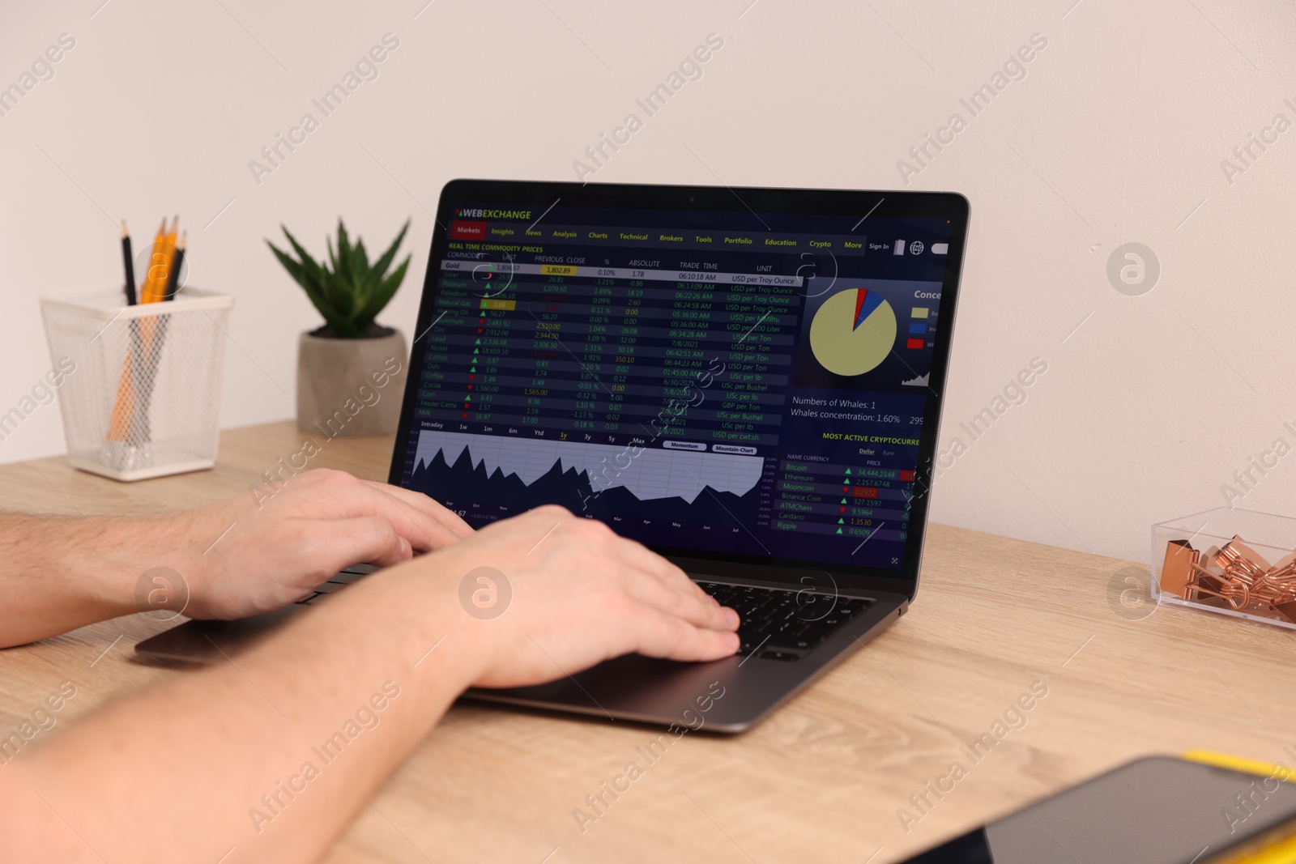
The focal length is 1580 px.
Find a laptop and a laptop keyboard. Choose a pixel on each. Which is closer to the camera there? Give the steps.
Laptop: pixel (687, 414), depth ≈ 75.7 cm
Laptop keyboard: pixel (752, 606), depth ≈ 68.6 cm
Depths: 68.6 < 75.7
Answer: laptop keyboard
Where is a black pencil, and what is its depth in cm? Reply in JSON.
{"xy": [129, 265], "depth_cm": 89.5}
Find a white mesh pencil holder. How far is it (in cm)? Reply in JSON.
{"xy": [139, 380], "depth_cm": 89.2}
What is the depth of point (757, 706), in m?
0.594
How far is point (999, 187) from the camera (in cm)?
83.2
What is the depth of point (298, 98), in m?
1.133
